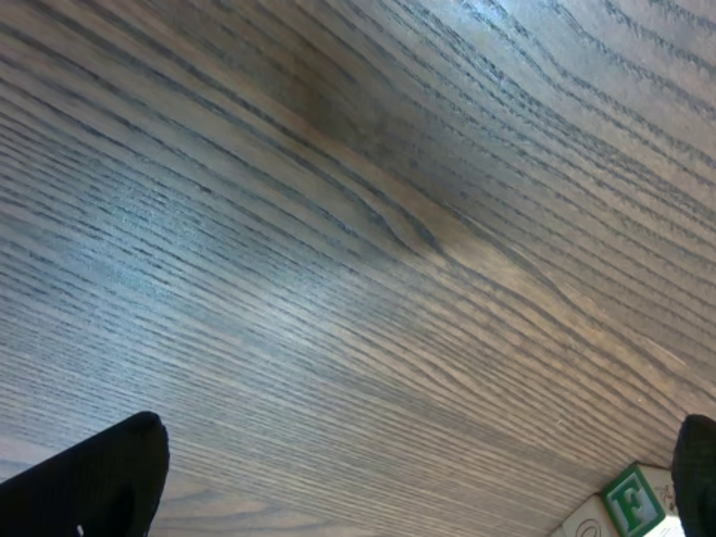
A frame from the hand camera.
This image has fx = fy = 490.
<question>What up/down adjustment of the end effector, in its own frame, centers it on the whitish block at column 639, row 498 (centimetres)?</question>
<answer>13.5 down</answer>
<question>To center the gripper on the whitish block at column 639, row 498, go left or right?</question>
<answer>right</answer>
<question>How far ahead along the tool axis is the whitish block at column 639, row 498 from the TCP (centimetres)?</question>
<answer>9.4</answer>
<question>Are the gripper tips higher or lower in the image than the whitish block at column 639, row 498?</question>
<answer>higher</answer>
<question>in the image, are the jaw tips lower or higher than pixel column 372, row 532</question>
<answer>higher</answer>
